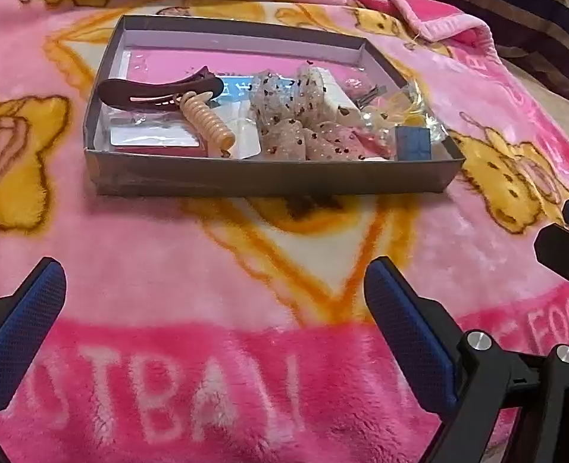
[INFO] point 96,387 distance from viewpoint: 6.0 in
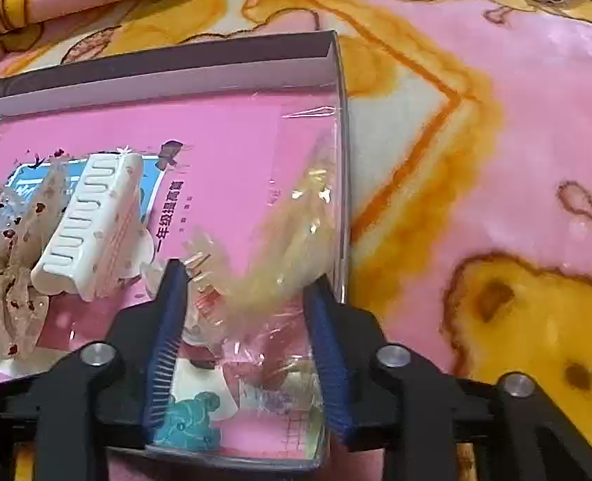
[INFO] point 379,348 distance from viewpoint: 3.5 in
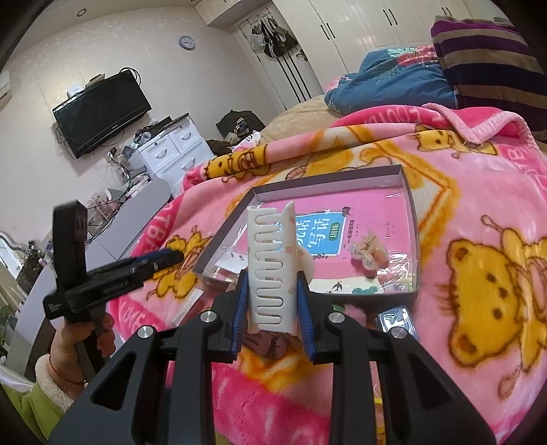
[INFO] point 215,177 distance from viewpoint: 23.5 in
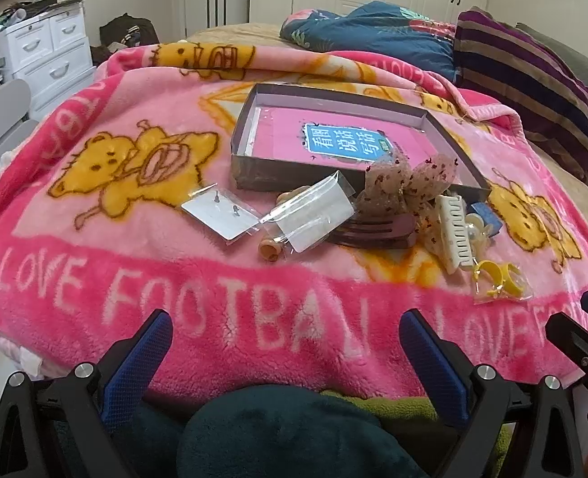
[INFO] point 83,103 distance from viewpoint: 11.2 in
